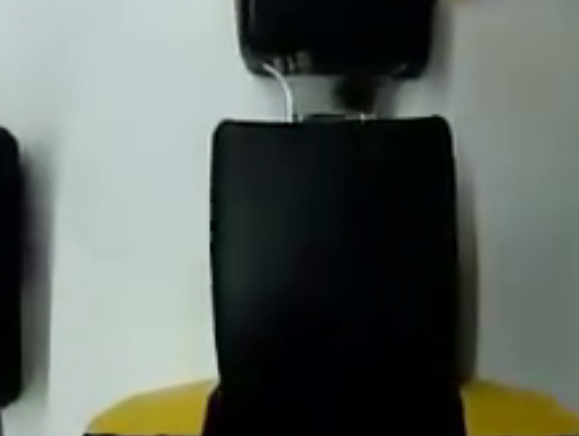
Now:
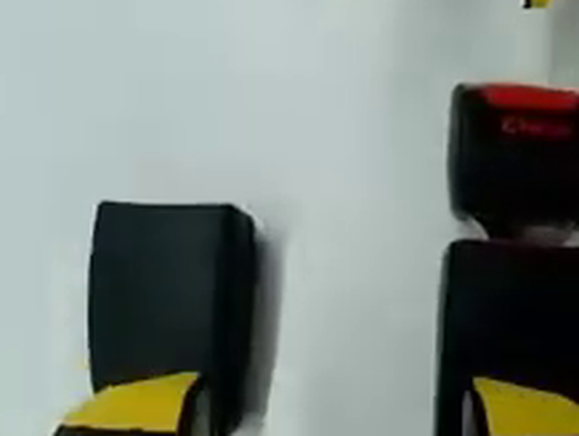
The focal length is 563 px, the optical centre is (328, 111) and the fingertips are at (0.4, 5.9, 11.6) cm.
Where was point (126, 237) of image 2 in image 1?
out of view
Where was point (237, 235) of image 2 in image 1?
out of view
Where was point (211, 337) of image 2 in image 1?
out of view
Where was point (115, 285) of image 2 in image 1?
out of view
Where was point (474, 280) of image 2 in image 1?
[252, 169]
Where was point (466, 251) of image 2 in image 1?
[238, 134]
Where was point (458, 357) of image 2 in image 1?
[236, 254]
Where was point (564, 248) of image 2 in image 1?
[385, 120]
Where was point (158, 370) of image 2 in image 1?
out of view
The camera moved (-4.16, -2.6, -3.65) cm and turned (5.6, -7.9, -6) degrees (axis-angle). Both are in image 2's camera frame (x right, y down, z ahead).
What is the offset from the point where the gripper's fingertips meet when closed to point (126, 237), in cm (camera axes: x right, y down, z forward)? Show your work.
In image 1: out of view, so can't triangulate
Estimated depth ~ 16.3 cm
Right of the camera ~ -6.2 cm
Down from the camera ~ 3.9 cm
From the fingertips = (right, down, depth) - fingertips = (-6.2, 3.9, 16.3) - (0.4, 5.9, 11.6) = (-6.6, -2.0, 4.7) cm
If I closed now, would that point be between the fingertips? no
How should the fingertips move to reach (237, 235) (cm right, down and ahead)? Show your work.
In image 1: out of view, so can't triangulate
Estimated depth ~ 16.6 cm
Right of the camera = (x - centre x) * depth / focal length = (237 - 328) * 16.6 / 563 = -2.7 cm
Down from the camera = (y - centre y) * depth / focal length = (235 - 111) * 16.6 / 563 = 3.7 cm
From the fingertips = (right, down, depth) - fingertips = (-2.7, 3.7, 16.6) - (0.4, 5.9, 11.6) = (-3.1, -2.2, 5.0) cm
If I closed now, would that point be between the fingertips? no
